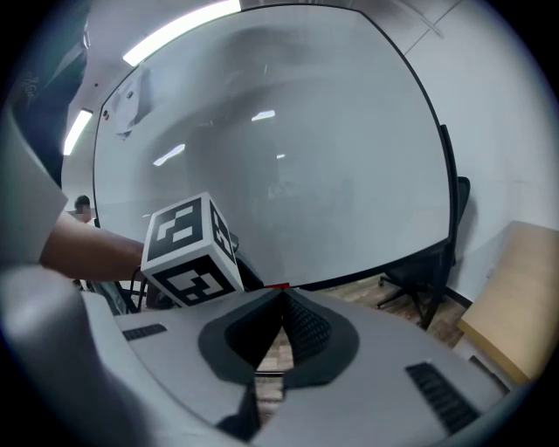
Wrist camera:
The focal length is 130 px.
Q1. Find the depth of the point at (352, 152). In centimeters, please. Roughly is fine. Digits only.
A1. 20

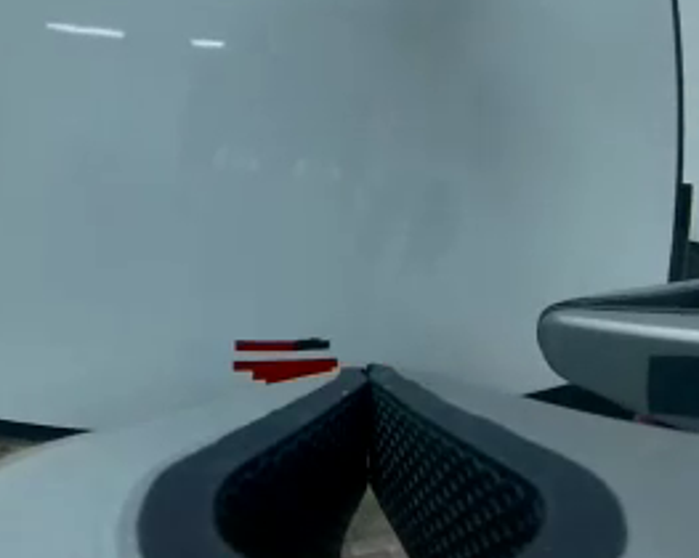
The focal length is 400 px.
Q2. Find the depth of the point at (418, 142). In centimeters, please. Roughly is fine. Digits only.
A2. 41

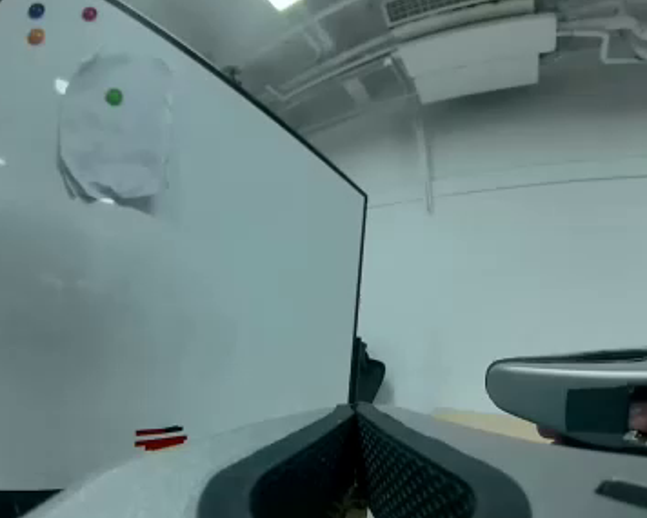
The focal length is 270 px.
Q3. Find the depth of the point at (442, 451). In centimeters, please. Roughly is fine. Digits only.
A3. 6

